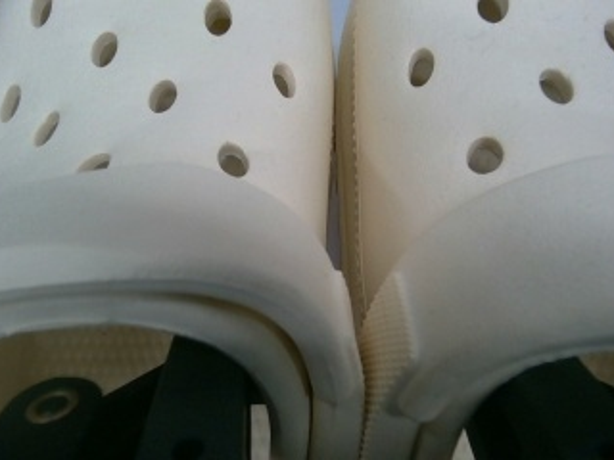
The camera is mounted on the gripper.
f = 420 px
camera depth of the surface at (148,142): 73 millimetres.
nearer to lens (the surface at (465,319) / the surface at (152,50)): The surface at (465,319).
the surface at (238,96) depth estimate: 80 millimetres.
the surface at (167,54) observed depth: 82 millimetres.
